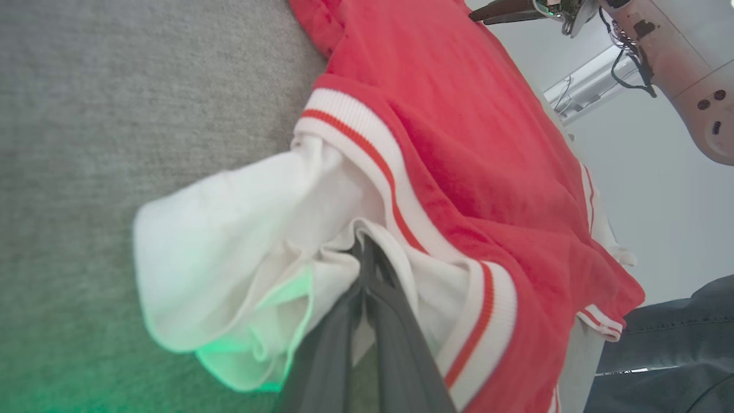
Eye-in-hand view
The z-distance from the camera to pixel (117,36) is 0.075 meters.
Pixel (113,246) appears at a camera distance of 0.060 meters.
Seen from the camera, pixel (164,98) lies at a depth of 0.077 meters.
In the real scene, pixel (113,246) and pixel (65,23) are separated by 0.063 meters, point to point.
The straight-line distance between pixel (112,61) and pixel (81,69) is 0.008 meters.
The depth of pixel (135,222) is 0.063 meters.
The distance between the lens and pixel (81,69) is 0.068 meters.
